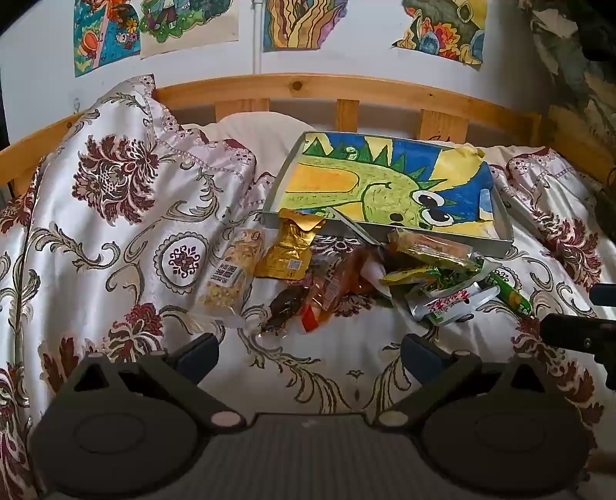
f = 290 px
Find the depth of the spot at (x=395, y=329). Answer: Roughly 26.4 centimeters from the viewpoint.
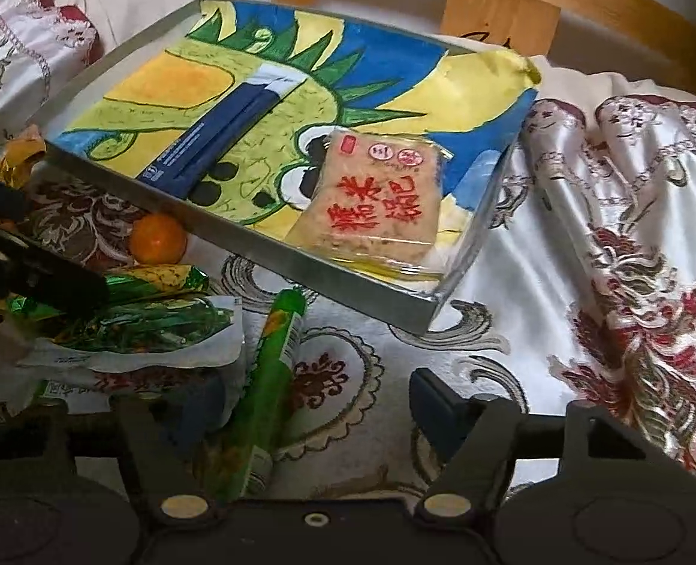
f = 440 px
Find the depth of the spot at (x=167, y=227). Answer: Roughly 24.4 centimeters from the viewpoint.
